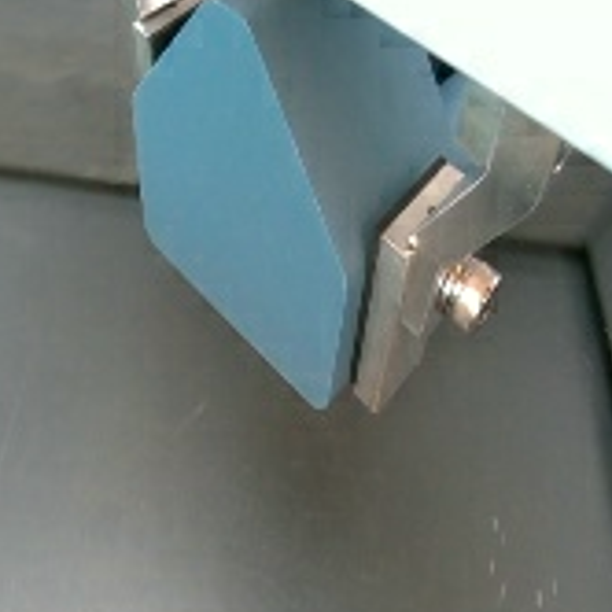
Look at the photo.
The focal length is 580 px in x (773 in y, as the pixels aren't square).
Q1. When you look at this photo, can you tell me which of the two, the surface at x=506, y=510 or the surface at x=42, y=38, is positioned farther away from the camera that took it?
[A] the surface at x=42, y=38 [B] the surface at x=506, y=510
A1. A

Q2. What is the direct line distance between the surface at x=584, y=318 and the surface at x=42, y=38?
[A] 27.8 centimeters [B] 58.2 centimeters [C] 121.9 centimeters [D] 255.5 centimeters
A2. A

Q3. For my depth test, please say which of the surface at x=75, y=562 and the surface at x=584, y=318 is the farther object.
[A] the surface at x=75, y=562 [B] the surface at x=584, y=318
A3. B

